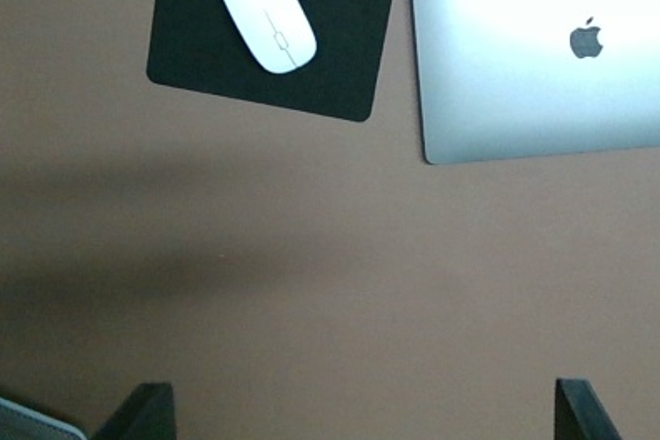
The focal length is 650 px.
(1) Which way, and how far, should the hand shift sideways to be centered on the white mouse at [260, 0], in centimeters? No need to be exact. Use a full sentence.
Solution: In the left-right direction, the white mouse at [260, 0] is displaced from the claw by 12 cm left.
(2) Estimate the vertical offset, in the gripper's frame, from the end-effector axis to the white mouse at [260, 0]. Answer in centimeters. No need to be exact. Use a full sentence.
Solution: The TCP, moving up or down in the tool frame to center on the white mouse at [260, 0], needs to go 16 cm up.
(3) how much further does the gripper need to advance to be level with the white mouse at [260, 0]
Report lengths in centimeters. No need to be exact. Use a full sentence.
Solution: Along the gripper's pointing direction, the white mouse at [260, 0] lies ahead of the fingertips by 40 cm.
